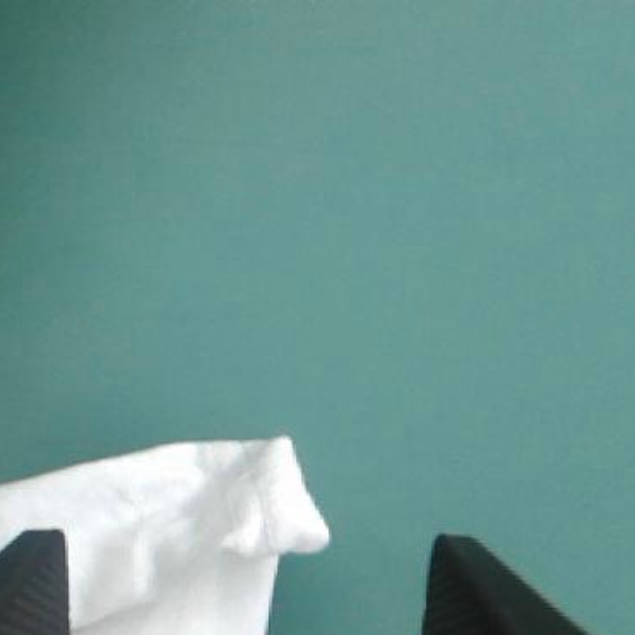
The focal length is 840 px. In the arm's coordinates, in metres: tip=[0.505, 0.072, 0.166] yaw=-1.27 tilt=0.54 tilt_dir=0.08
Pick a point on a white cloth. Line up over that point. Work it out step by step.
White cloth: pixel (178, 531)
Where the gripper would land: (201, 560)
Offset right in the picture ≈ -0.005 m
Offset up in the picture ≈ 0.007 m
Picture right, in the arm's axes = (cos(yaw), sin(yaw)) = (cos(-1.27), sin(-1.27)) = (0.296, -0.955)
Picture up, in the arm's axes = (-sin(yaw), cos(yaw)) = (0.955, 0.296)
Move = offset right × picture right + offset up × picture up = -0.005 × (0.296, -0.955) + 0.007 × (0.955, 0.296) = (0.005, 0.007) m
Target = tip + move = (0.505, 0.072) + (0.005, 0.007) = (0.510, 0.079) m
Length of the move = √(0.005² + 0.007²) = 0.009 m
Lined up already (within 0.02 m)? 0.009 < 0.02, so yes
